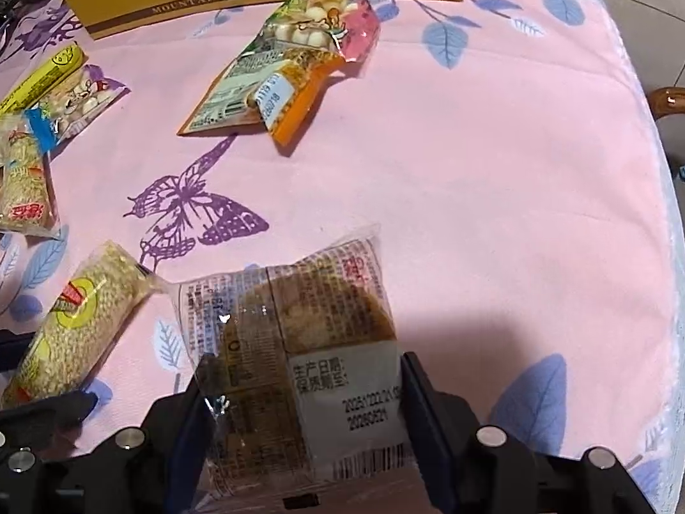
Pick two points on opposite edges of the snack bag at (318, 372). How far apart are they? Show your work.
Actual size ≈ 5.5 cm
Endpoints: (201, 389), (398, 361)
Size in the image = √((398 - 201)² + (389 - 361)²) = 199 px
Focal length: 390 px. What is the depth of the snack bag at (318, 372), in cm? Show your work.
Distance from the camera = focal length · actual size / size in the image = 390 · 5.5 / 199 = 10.8 cm
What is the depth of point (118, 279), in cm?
15.0
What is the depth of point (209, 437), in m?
0.096
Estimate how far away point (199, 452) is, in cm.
8.8
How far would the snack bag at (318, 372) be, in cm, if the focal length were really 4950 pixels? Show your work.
Distance from the camera = focal length · actual size / size in the image = 4950 · 5.5 / 199 = 136.8 cm
